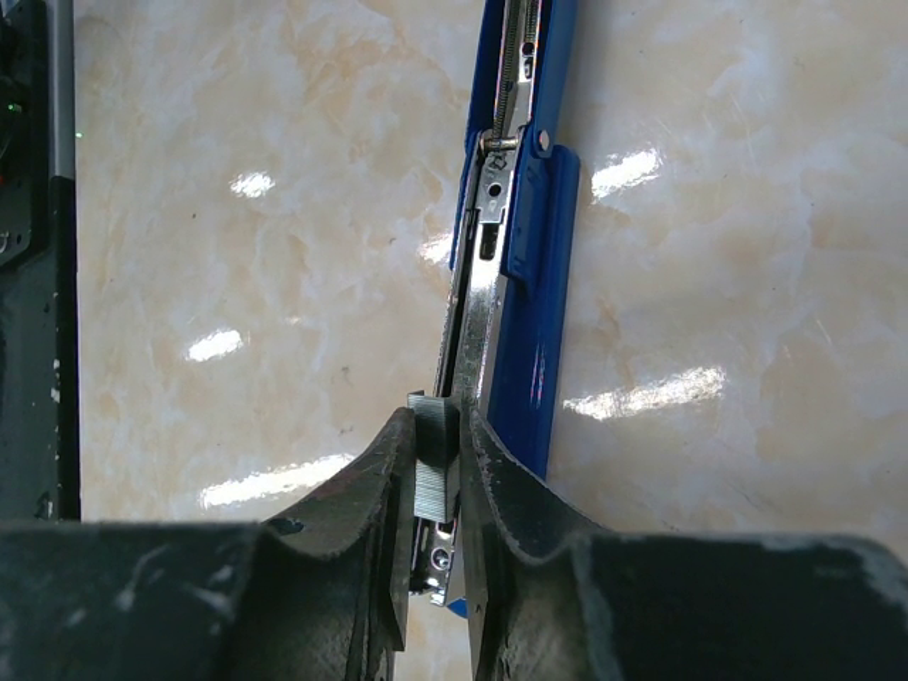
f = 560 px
left or right from the gripper to the blue stapler at (x=500, y=355)	right
forward gap from the jaw tips along the gripper's axis to the blue stapler at (x=500, y=355)	0.03 metres
